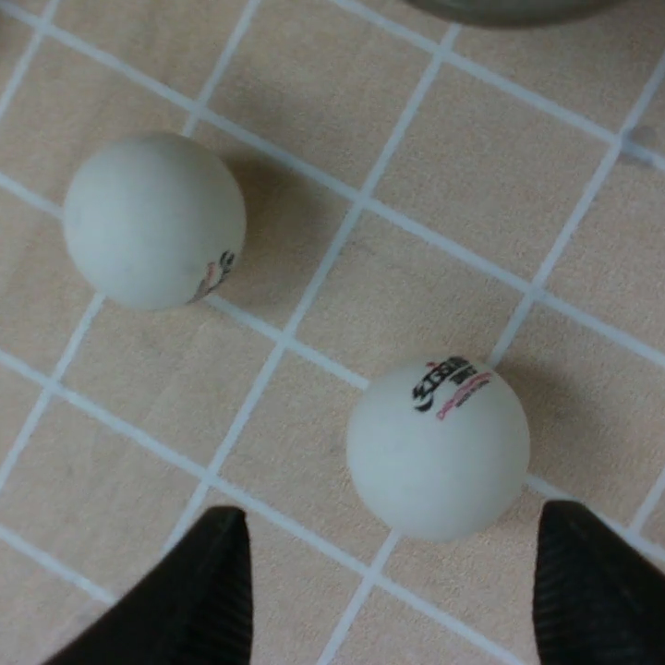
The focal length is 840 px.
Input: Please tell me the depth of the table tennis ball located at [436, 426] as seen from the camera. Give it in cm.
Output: 16.6
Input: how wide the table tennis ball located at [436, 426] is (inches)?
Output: 1.5
